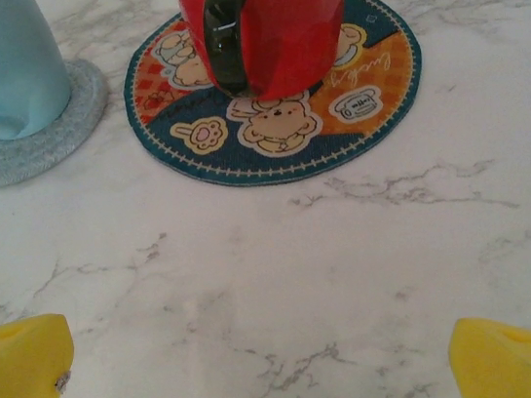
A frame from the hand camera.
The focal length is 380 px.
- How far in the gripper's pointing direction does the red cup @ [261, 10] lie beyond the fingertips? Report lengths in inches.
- ~4.3 inches
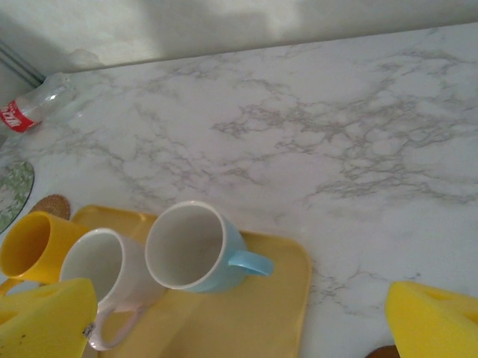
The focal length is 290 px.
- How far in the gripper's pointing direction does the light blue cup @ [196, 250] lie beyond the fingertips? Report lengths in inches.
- ~8.3 inches
